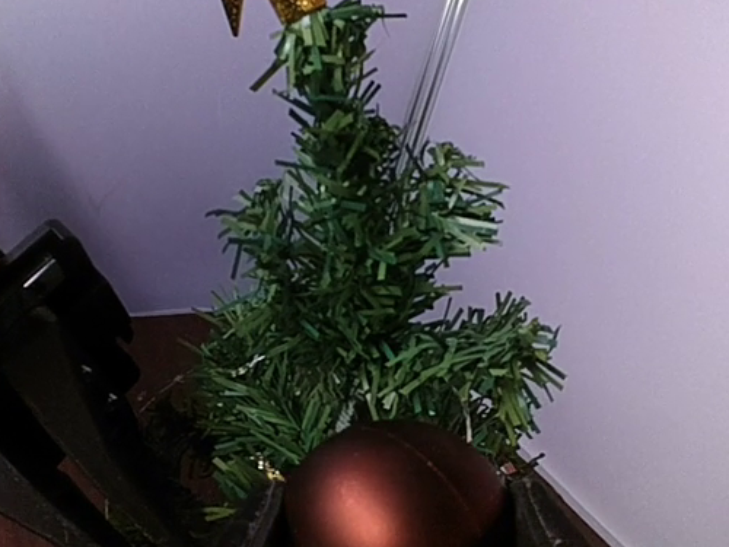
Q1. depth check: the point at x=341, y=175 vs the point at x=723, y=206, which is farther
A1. the point at x=723, y=206

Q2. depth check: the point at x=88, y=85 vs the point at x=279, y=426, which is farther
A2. the point at x=88, y=85

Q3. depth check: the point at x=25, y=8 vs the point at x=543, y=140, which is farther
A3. the point at x=543, y=140

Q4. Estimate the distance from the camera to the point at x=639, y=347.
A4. 55cm

